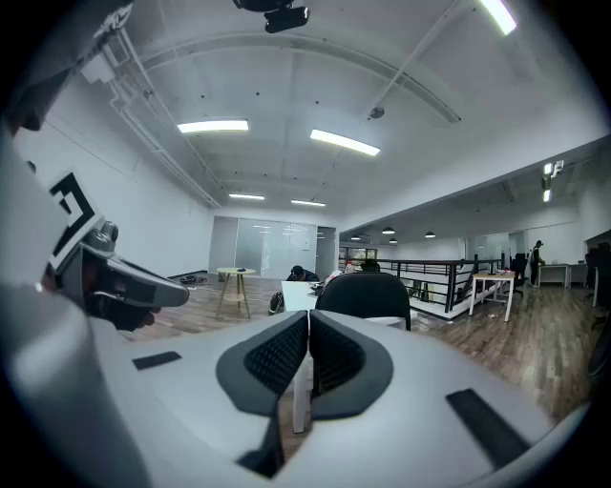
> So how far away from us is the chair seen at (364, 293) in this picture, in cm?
54.3 cm
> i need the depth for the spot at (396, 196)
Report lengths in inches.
132.0 in
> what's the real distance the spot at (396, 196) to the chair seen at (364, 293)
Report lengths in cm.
377.6 cm
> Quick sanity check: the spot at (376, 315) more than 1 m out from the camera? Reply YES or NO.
NO
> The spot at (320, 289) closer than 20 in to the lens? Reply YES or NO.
NO
